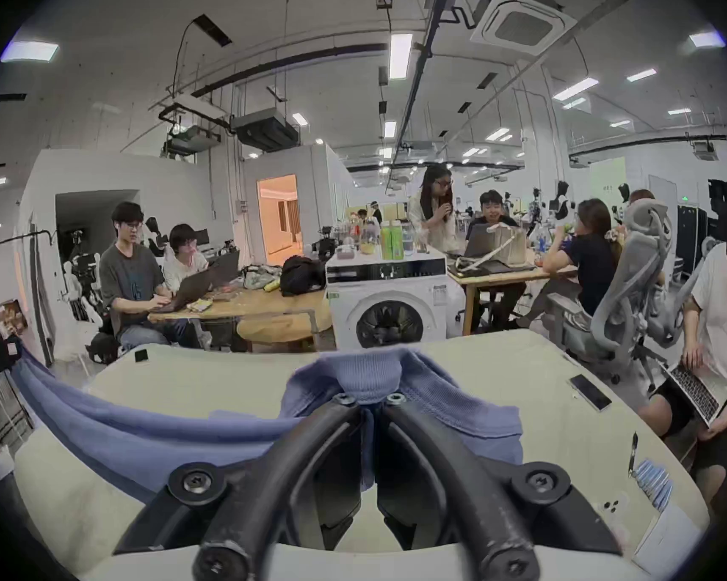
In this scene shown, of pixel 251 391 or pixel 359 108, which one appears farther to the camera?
pixel 359 108

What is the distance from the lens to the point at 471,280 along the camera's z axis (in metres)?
1.069

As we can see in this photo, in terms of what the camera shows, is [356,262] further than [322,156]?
No

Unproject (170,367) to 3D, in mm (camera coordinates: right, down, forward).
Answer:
(-837, 344, 791)

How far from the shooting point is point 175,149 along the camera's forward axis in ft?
12.534

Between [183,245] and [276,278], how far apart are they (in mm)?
856

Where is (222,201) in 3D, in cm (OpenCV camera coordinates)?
(-352.1, -218.6, 508.0)

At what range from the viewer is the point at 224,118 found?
3.955m

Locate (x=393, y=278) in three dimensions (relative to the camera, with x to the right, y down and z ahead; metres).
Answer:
(0.144, -0.059, 1.131)

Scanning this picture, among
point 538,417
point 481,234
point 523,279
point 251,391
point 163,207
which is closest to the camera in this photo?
point 538,417

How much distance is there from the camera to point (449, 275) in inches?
45.71

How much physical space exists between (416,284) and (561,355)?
71.4 cm

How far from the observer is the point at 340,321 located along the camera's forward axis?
1.217 m

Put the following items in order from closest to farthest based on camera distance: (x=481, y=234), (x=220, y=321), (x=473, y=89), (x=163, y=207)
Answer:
1. (x=481, y=234)
2. (x=220, y=321)
3. (x=163, y=207)
4. (x=473, y=89)

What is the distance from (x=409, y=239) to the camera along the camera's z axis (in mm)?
1125

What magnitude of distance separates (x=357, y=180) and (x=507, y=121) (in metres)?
5.259

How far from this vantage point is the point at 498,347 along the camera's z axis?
2.611 ft

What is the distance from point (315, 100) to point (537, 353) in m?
8.153

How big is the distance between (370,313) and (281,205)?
5756 mm

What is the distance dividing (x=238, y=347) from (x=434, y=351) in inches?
59.87

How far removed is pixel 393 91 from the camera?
18.512ft

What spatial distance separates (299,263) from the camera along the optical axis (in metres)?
1.117

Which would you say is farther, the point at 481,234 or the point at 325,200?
the point at 325,200
